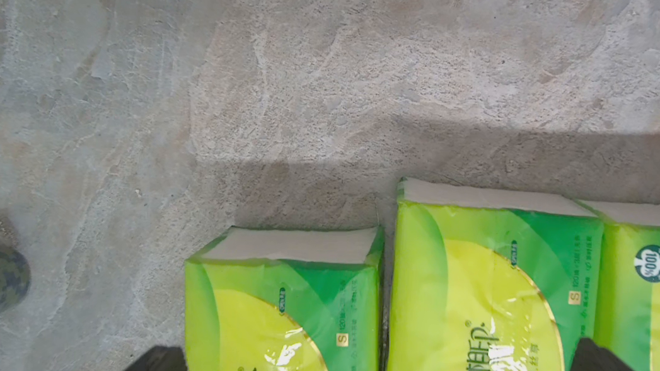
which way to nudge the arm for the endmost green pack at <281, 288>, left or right Left.
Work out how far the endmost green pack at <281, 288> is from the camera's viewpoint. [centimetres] 20 cm.
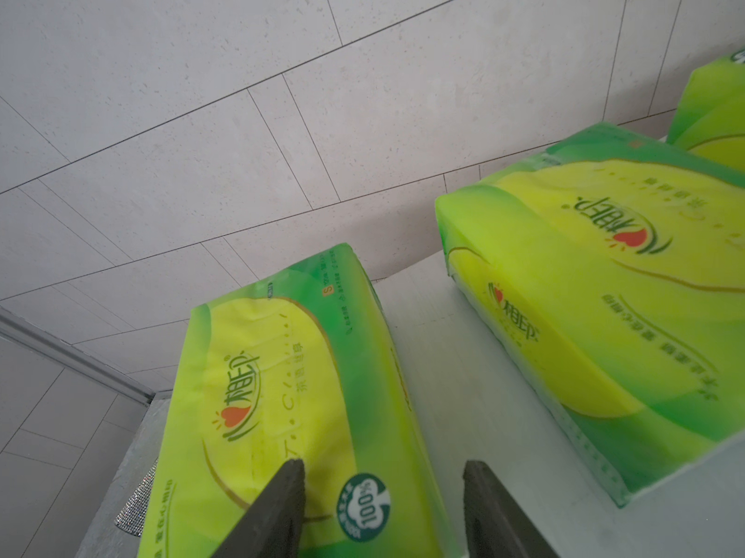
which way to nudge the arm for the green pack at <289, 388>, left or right Left.
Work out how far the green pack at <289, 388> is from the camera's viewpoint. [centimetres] 12 cm.
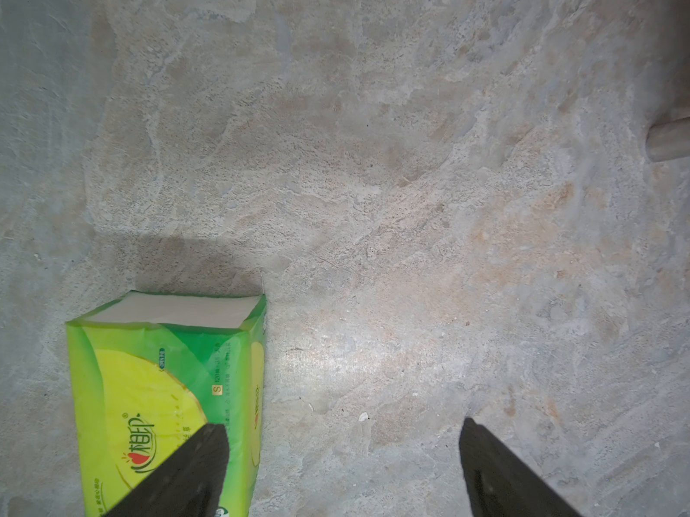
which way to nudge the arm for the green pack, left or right Left.
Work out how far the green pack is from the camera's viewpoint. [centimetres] 16 cm.
